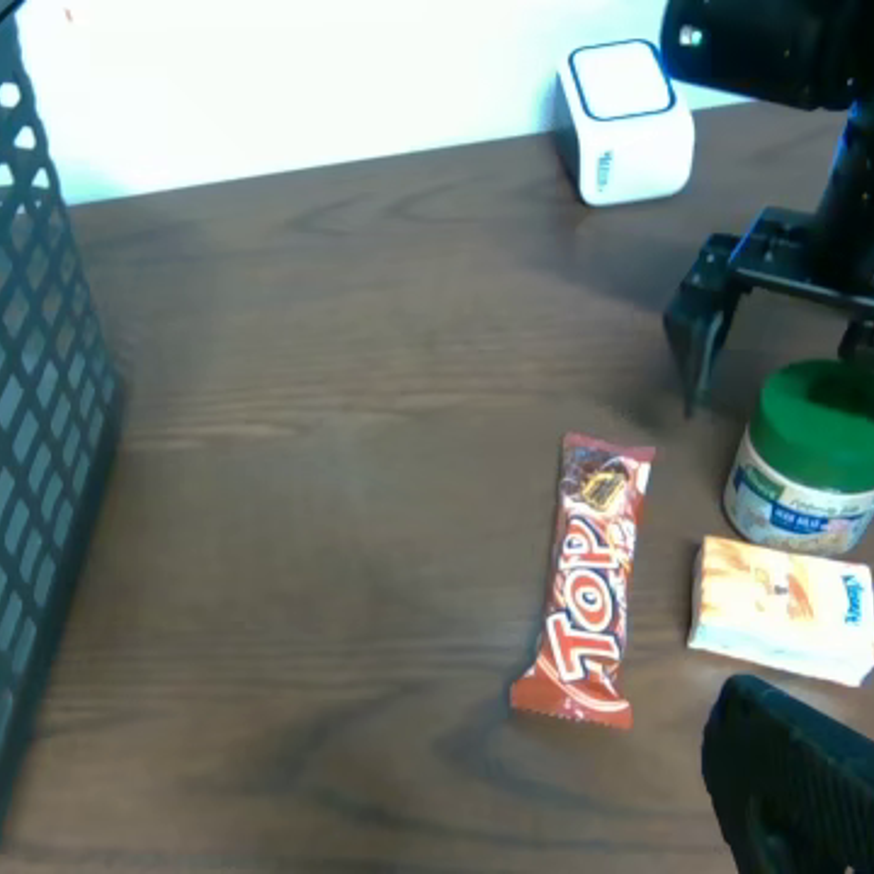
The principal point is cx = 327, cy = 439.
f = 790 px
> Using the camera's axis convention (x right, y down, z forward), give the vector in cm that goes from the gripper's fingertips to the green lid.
(23.4, -4.0, 26.3)
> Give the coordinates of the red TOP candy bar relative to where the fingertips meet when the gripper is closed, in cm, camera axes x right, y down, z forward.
(10.8, 8.3, 26.8)
